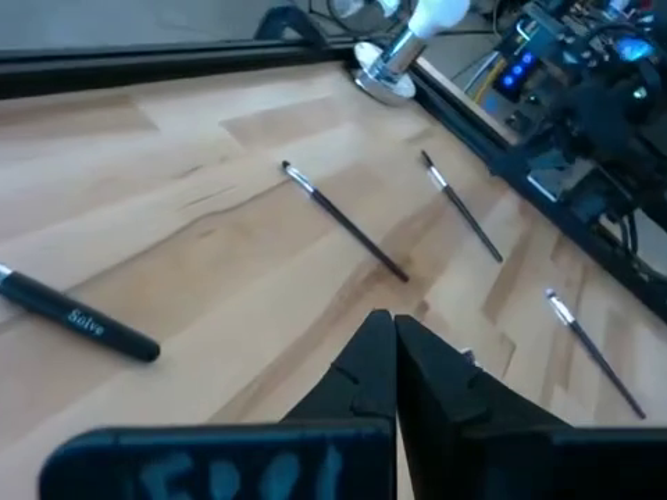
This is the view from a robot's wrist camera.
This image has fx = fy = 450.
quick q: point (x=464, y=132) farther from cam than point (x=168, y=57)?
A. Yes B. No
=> A
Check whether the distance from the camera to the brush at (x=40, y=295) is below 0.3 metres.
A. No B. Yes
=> B
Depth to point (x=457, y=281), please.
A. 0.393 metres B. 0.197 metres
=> A
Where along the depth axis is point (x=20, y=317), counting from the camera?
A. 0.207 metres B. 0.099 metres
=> A
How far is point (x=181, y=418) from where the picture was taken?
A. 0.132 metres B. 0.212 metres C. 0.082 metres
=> B
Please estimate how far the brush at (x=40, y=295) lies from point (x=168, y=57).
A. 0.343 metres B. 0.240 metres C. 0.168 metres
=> B
